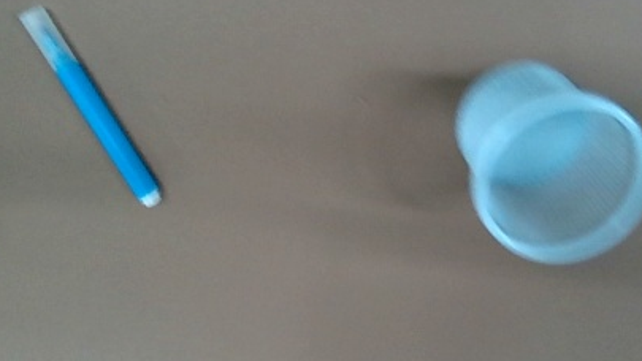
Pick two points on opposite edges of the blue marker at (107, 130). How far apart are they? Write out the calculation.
True span ≈ 13.6 cm
Endpoints: (30, 10), (155, 204)
Apparent span = √((155 − 30)² + (204 − 10)²) = 231 px
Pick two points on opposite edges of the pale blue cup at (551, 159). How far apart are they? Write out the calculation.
True span ≈ 8.7 cm
Endpoints: (504, 245), (588, 94)
Apparent span = √((588 − 504)² + (245 − 94)²) = 173 px
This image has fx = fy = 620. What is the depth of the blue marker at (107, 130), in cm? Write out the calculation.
Depth = focal length × true span / apparent span = 620 × 13.6 / 231 = 36.5 cm
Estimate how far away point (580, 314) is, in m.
0.468
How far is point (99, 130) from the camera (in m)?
0.388
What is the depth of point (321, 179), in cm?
41.4
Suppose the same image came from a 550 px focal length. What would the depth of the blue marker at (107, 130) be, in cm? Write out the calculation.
Depth = focal length × true span / apparent span = 550 × 13.6 / 231 = 32.4 cm
